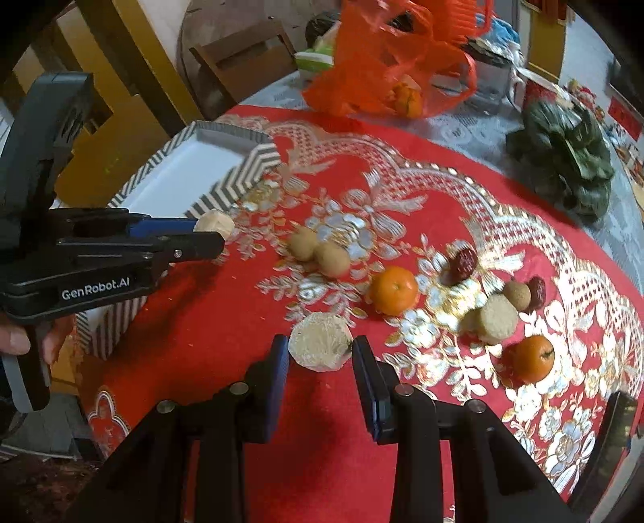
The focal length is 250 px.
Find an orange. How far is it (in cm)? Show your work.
Position in the image: (394, 287)
Edge pixels: (373, 303), (414, 278)
Span in pixels = √((414 − 373)² + (303 − 278)²) = 48 px
Physical span ≈ 3.1 cm
Depth = focal length × physical span ÷ span in pixels = 250 × 3.1 ÷ 48 = 16.1 cm
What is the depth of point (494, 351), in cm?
13.8
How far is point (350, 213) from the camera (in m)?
0.21
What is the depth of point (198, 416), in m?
0.07
